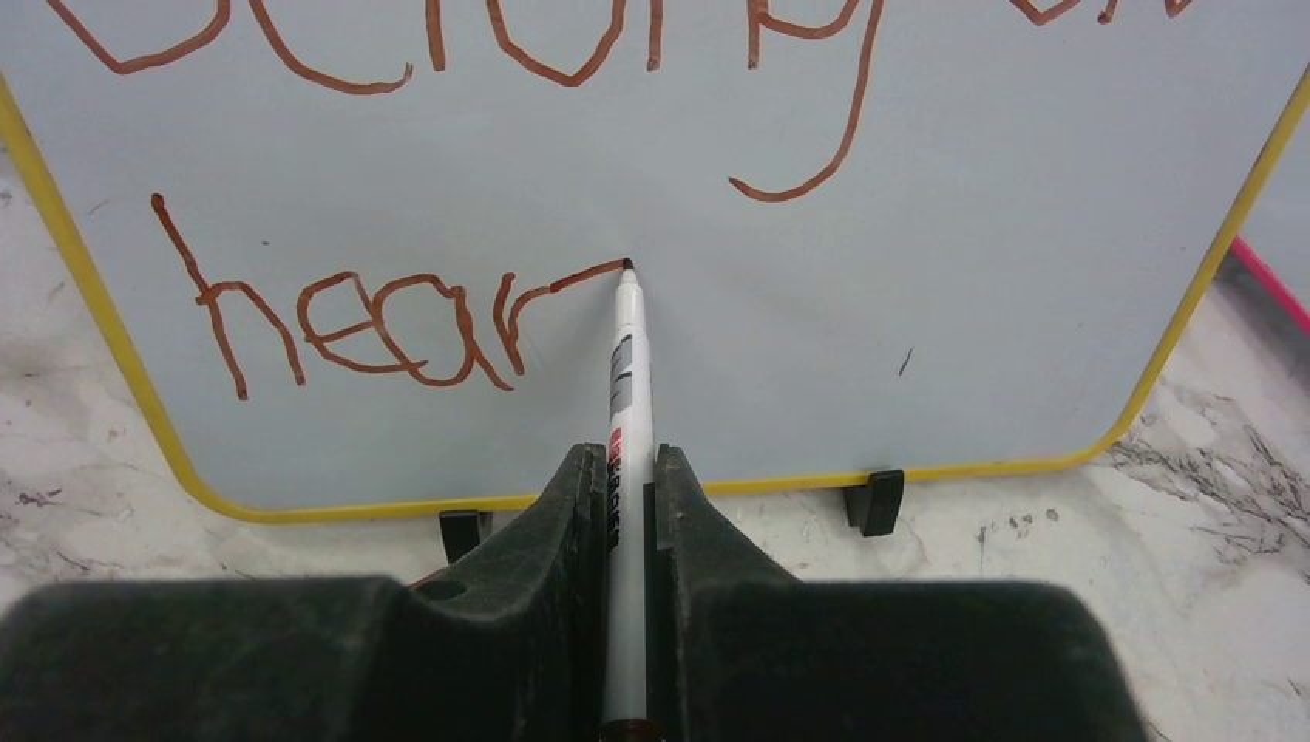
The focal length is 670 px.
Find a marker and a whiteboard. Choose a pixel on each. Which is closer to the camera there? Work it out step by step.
Marker: at (629, 464), depth ≈ 13.6 cm
Whiteboard: at (912, 189), depth ≈ 19.5 cm
Depths: 13.6 < 19.5
Answer: marker
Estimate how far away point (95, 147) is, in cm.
16.4
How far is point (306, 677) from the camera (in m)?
0.031
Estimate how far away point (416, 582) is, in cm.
25.9
